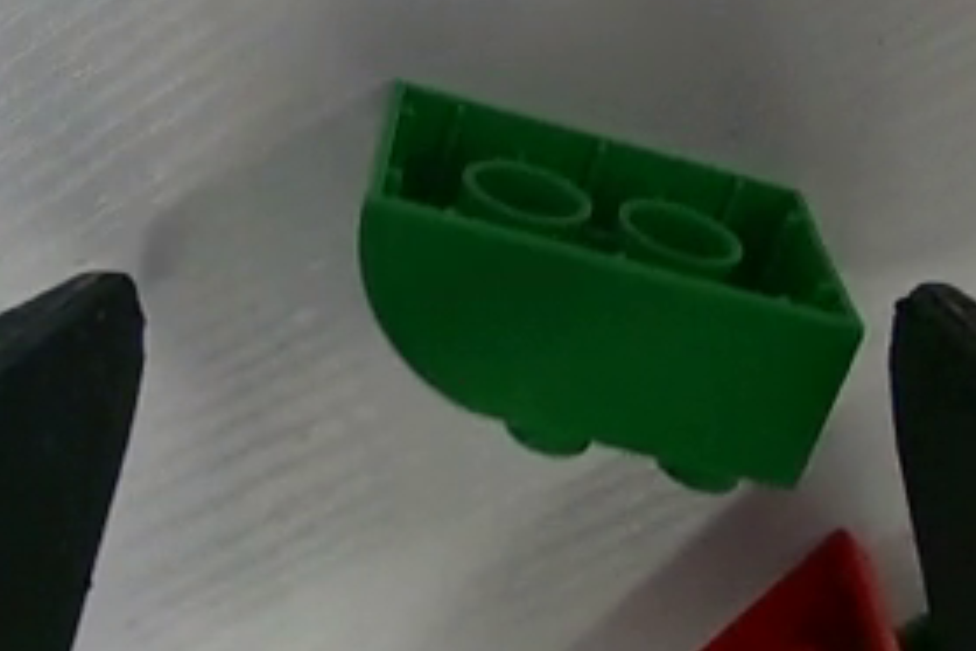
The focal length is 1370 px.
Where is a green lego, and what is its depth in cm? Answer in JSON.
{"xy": [582, 288], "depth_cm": 12.2}
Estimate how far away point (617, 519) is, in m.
0.168
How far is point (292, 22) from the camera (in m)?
0.143
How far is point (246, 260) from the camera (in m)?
0.153
